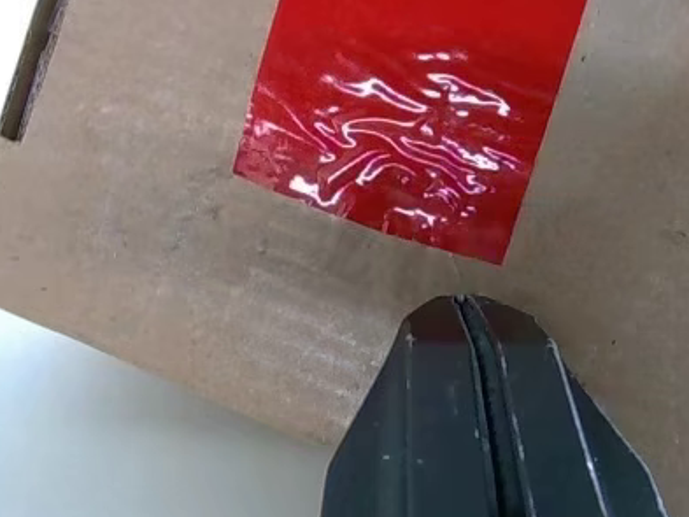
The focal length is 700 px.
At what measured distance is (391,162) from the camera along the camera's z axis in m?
0.10

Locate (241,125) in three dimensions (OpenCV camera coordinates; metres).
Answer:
(-0.015, -0.020, 0.105)

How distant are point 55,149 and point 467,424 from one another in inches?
3.10

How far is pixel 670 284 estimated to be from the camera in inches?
3.55

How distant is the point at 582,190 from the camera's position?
0.308 ft

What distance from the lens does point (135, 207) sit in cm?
10.7

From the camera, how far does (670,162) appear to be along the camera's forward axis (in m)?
0.09

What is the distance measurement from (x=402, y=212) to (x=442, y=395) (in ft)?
0.13

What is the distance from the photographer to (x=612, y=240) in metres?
0.09

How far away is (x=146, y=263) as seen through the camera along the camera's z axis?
0.348 ft

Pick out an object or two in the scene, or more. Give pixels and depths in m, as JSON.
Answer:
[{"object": "red tape", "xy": [421, 49], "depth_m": 0.099}]

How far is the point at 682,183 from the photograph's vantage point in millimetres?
90

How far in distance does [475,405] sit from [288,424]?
4.1 centimetres

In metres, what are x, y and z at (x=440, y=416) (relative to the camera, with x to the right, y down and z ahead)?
(0.009, 0.015, 0.065)

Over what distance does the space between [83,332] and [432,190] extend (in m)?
0.06
